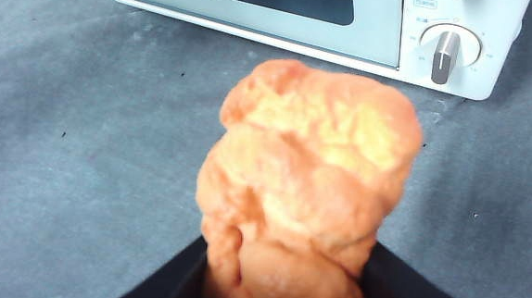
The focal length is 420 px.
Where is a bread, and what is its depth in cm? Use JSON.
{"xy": [300, 180], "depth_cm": 8.9}
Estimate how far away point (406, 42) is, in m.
0.280
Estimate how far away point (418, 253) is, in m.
0.284
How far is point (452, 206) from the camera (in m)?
0.294
